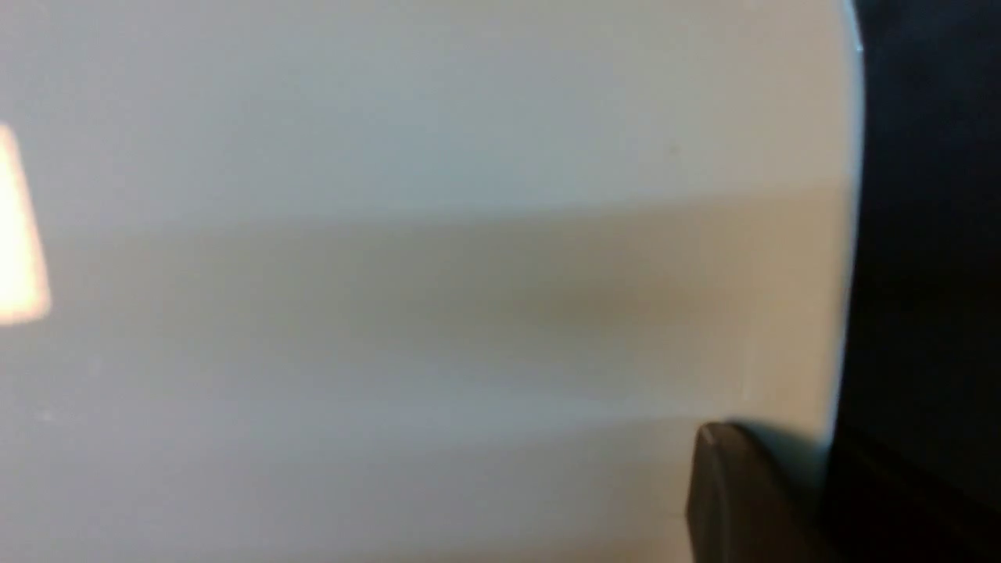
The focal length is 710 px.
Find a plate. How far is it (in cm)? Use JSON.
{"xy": [390, 274], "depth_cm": 12.0}
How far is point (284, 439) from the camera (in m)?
0.128
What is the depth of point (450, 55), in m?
0.112
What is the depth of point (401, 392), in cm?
12.5
